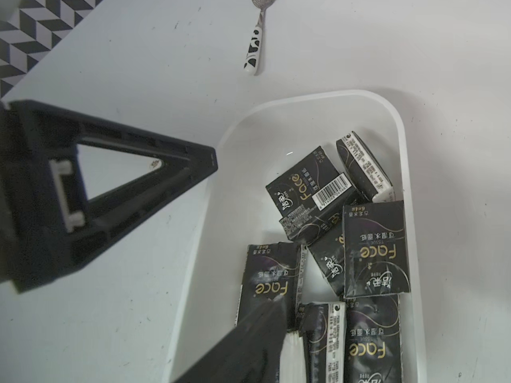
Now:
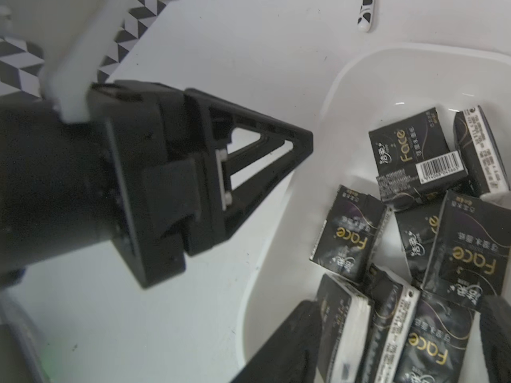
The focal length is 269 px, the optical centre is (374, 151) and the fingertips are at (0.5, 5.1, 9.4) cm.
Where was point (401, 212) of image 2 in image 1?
[313, 244]
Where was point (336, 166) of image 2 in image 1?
[242, 229]
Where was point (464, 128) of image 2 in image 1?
[346, 151]
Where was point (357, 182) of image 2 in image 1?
[267, 237]
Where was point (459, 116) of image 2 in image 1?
[339, 143]
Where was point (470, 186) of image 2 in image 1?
[364, 196]
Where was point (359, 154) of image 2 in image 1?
[262, 211]
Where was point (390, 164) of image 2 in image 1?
[292, 206]
